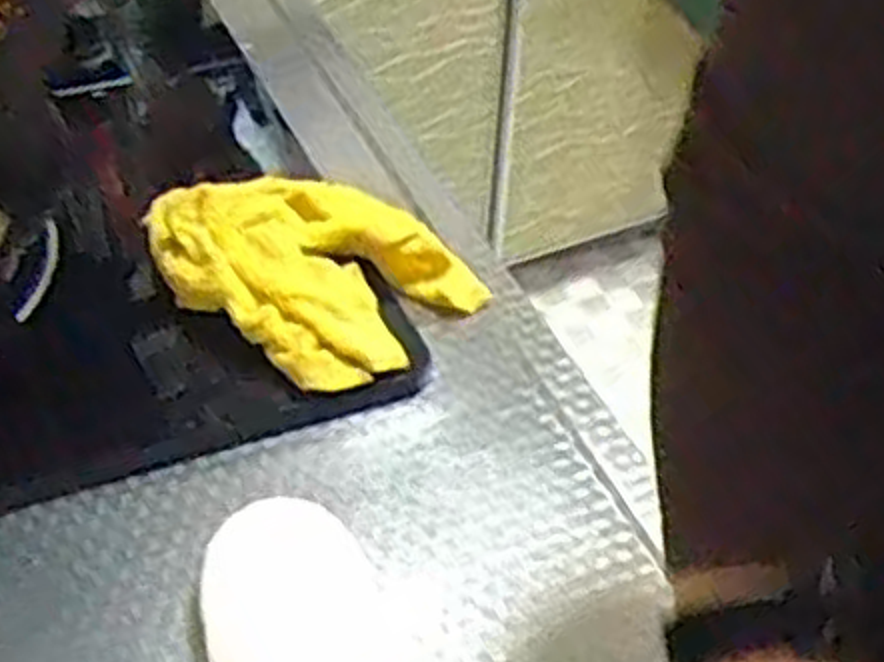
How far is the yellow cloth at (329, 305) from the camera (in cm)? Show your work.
Endpoints: (156, 197), (406, 370)
Real span ≈ 15.0 cm
Apparent span = √((406 − 156)² + (370 − 197)²) = 304 px
Focal length ≈ 1200 px
Distance from the camera = focal length × real span ÷ apparent span = 1200 × 15.0 ÷ 304 = 59.2 cm
